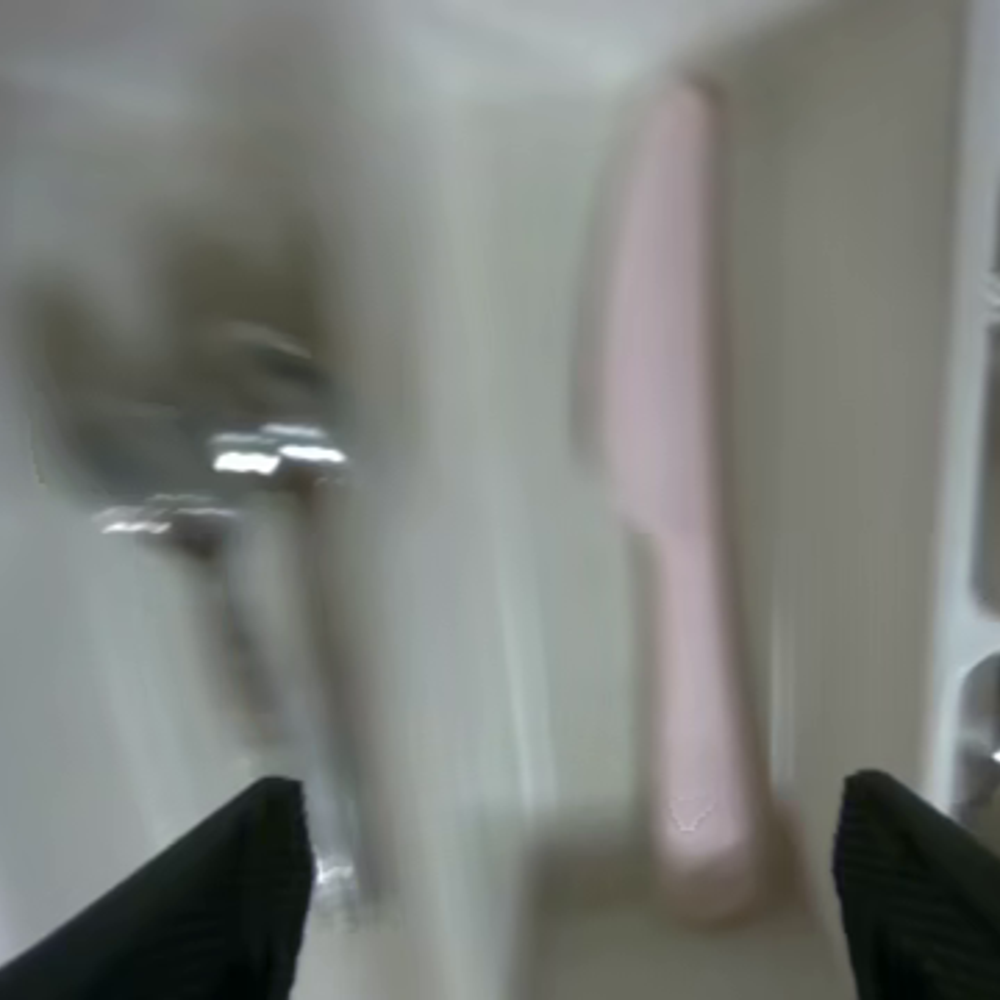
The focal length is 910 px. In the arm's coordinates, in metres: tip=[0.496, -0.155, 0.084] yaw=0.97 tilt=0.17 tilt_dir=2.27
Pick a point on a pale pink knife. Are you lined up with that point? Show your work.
Pale pink knife: at (668, 501)
Where the gripper would land: (557, 547)
Offset right in the image: about 0.021 m
Offset up in the image: about 0.010 m
Image right, in the arm's axes = (cos(yaw), sin(yaw)) = (cos(0.97), sin(0.97)) = (0.565, 0.825)
Image up, in the arm's axes = (-sin(yaw), cos(yaw)) = (-0.825, 0.565)
Move = offset right * image right + offset up * image up = 0.021 * (0.565, 0.825) + 0.010 * (-0.825, 0.565) = (0.004, 0.023) m
Target = tip + move = (0.496, -0.155) + (0.004, 0.023) = (0.500, -0.132) m
Distance to move = sqrt(0.004^2 + 0.023^2) = 0.023 m
Lined up (within 0.02 m)? 0.023 >= 0.02, so no
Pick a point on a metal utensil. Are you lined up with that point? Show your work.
Metal utensil: at (218, 476)
Where the gripper would land: (557, 547)
Offset right in the image: about -0.062 m
Offset up in the image: about 0.017 m
Image right, in the arm's axes = (cos(yaw), sin(yaw)) = (cos(0.97), sin(0.97)) = (0.565, 0.825)
Image up, in the arm's axes = (-sin(yaw), cos(yaw)) = (-0.825, 0.565)
Move = offset right * image right + offset up * image up = -0.062 * (0.565, 0.825) + 0.017 * (-0.825, 0.565) = (-0.049, -0.042) m
Target = tip + move = (0.496, -0.155) + (-0.049, -0.042) = (0.447, -0.197) m
Distance to move = sqrt((-0.049)^2 + (-0.042)^2) = 0.065 m
Lined up (within 0.02 m)? 0.065 >= 0.02, so no
